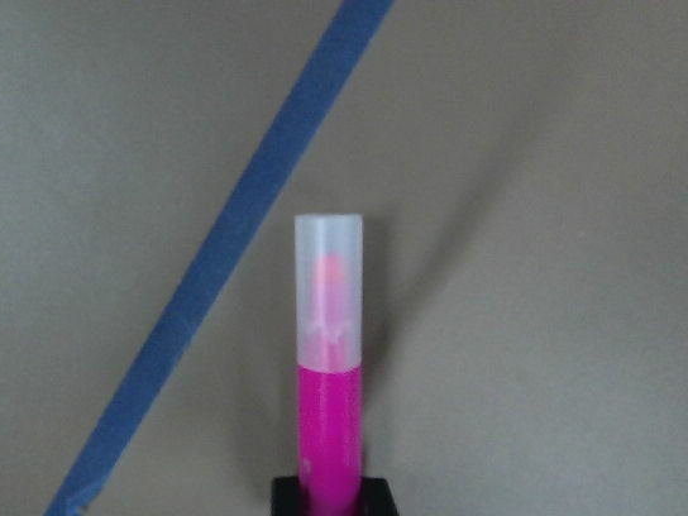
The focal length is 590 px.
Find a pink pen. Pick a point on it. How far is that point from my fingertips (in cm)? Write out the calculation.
Where the fingertips would meet: at (329, 515), depth ≈ 16.0 cm
Pink pen: at (326, 239), depth ≈ 13.6 cm
Forward = object depth - fingertip depth = 13.6 - 16.0 = -2.4 cm
Right of the fingertips ≈ -0.2 cm
Down from the fingertips ≈ -7.2 cm
Total distance = √(forward² + right² + down²) = √((-2.4)² + (-0.2)² + (-7.2)²) = 7.6 cm
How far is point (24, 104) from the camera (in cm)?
14.1
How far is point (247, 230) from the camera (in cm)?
14.6
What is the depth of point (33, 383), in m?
0.16
